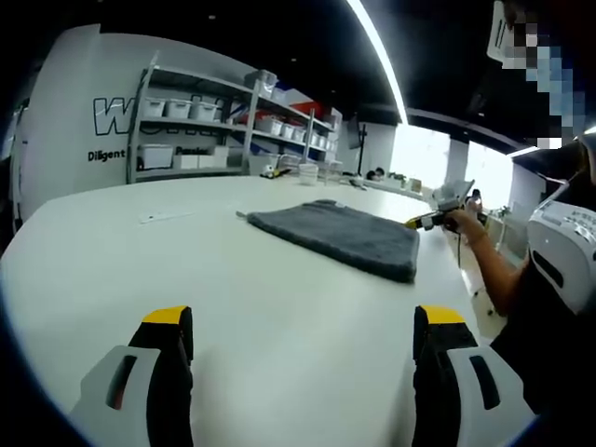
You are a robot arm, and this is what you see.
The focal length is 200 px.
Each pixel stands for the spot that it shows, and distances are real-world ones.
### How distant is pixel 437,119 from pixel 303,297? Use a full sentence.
The distance of pixel 303,297 from pixel 437,119 is about 6450 millimeters.

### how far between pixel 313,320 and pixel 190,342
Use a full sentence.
Measured point to point, pixel 313,320 and pixel 190,342 are 120 millimeters apart.

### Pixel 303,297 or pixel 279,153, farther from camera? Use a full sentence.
Between pixel 303,297 and pixel 279,153, the object deeper in the scene is pixel 279,153.

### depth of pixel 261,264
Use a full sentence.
Pixel 261,264 lies at roughly 261 millimeters from the camera.

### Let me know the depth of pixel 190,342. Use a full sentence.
Along the camera's viewing axis, pixel 190,342 is 82 millimeters out.

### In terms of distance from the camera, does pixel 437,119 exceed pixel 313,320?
Yep

